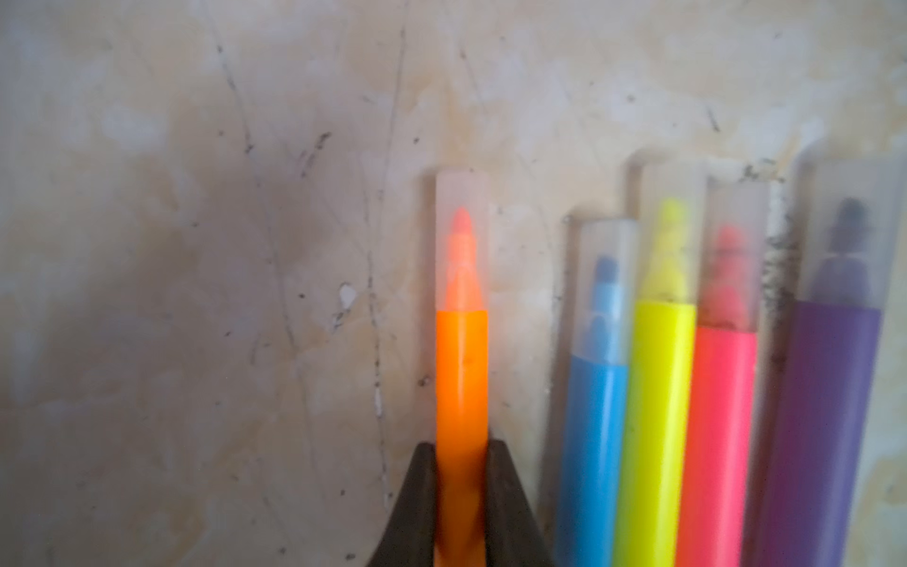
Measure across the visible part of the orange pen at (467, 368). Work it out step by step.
Actual span ≈ 1.4 cm
Edge pixels: (436, 368), (487, 368)
Span in the image = 487 - 436 = 51 px
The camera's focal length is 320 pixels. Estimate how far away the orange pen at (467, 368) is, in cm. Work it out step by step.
Depth = focal length * actual span / span in the image = 320 * 1.4 / 51 = 8.8 cm
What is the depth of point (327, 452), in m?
0.10
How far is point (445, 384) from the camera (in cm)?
8.7
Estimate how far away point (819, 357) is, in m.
0.08
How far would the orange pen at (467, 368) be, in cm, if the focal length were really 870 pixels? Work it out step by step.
Depth = focal length * actual span / span in the image = 870 * 1.4 / 51 = 23.9 cm
